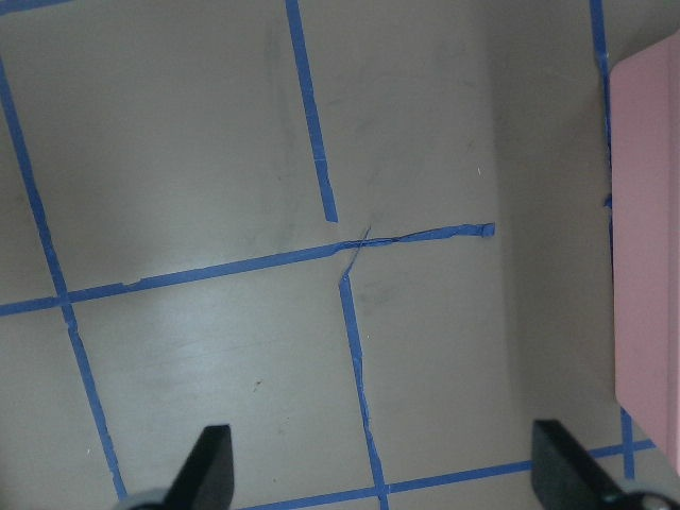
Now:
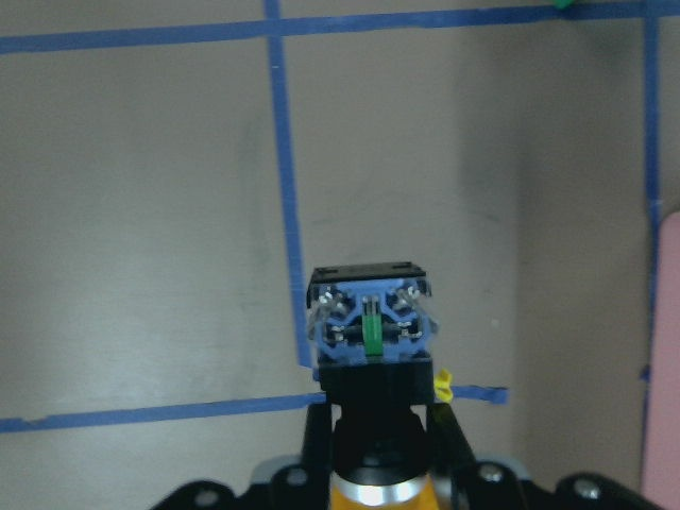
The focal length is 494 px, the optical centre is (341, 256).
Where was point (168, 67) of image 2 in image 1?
out of view
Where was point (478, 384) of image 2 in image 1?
[471, 222]
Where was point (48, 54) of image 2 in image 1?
out of view
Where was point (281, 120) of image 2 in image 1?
[292, 23]
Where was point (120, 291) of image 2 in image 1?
[184, 175]
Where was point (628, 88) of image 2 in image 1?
out of view
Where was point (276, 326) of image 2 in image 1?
[306, 191]
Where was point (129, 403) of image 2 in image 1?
[200, 263]
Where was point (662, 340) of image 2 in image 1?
[617, 169]
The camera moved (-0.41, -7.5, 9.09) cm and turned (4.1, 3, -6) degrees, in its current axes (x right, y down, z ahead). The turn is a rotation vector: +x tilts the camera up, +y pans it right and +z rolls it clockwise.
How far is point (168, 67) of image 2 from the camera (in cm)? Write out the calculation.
Match in image 1: out of view, so can't triangulate
Estimated depth ≈ 29.6 cm
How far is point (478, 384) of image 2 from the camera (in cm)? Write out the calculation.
Match in image 1: (471, 222)
Lens distortion: small
Corrected for the turn = (471, 222) rotated by (-4.1, -3, 6) degrees = (445, 270)
Parallax in y = 270 - 384 = -114 px
Pixels from centre = 270 - 256 = 14 px
Depth = (focal length × move down - pixels from centre × move ahead) / parallax = (494 × (-7.5) - 14 × 9.09) / (-114) = (-3705 - 127.26) / (-114) = -3832.26 / (-114) = 33.6 cm
